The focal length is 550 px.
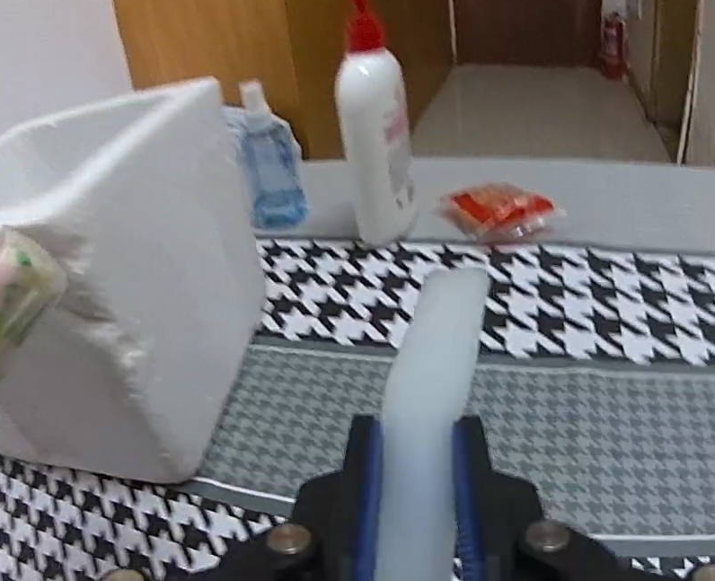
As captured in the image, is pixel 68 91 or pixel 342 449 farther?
pixel 68 91

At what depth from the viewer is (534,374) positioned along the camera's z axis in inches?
11.59

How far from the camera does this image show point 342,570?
76 mm

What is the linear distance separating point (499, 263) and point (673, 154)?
7.449 ft

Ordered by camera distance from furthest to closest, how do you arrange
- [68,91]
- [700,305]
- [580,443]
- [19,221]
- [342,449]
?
[68,91] > [700,305] > [342,449] > [580,443] > [19,221]

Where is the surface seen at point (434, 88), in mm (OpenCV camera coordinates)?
(441, -1208, 3115)

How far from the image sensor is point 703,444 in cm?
23.1

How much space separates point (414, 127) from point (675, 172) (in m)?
2.397

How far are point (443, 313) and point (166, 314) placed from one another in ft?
0.506

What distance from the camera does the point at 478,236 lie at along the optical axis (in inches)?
16.20

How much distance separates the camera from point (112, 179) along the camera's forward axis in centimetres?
21.1

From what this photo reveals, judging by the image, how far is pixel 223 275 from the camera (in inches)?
12.39

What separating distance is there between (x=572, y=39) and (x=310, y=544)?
394.1 centimetres

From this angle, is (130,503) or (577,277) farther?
(577,277)

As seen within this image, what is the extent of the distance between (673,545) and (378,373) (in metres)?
0.187

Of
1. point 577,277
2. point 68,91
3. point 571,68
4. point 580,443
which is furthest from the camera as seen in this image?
point 571,68

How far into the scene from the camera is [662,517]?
0.207 metres

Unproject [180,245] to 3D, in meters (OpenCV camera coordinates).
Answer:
(-0.090, -0.022, 0.268)

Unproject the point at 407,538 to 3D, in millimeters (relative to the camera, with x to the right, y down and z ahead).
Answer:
(9, 51, 106)

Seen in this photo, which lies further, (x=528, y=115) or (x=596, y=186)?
(x=528, y=115)

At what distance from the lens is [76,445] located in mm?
260

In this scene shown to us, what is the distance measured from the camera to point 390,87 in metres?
0.368

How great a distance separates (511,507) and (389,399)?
0.047m
